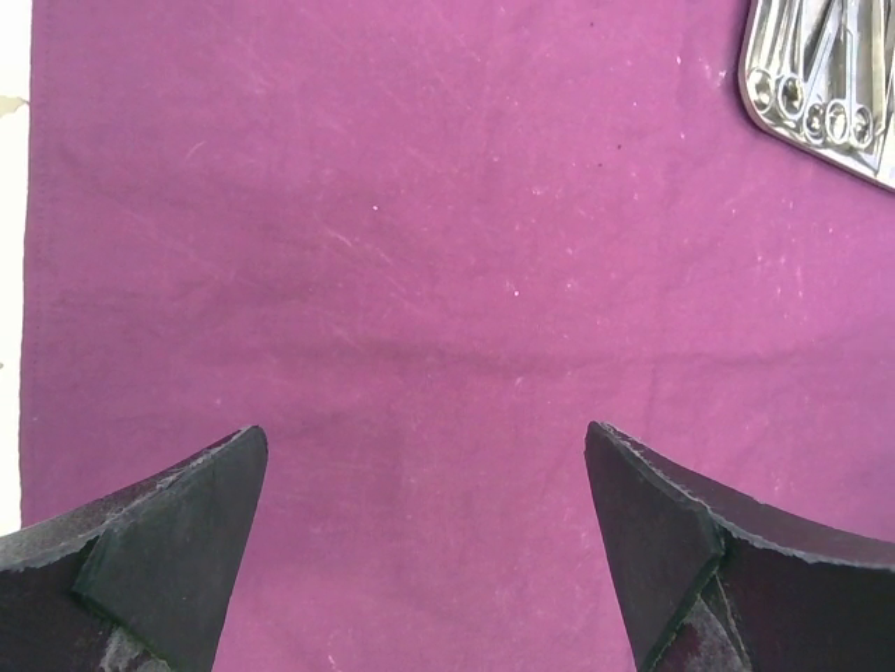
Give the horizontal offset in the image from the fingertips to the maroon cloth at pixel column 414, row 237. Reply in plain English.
Approximately 12 mm left.
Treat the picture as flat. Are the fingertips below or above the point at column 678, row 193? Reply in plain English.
In the picture, the fingertips are below the point at column 678, row 193.
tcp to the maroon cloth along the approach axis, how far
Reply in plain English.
136 mm in the pointing direction.
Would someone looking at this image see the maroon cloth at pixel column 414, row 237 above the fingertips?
Yes.
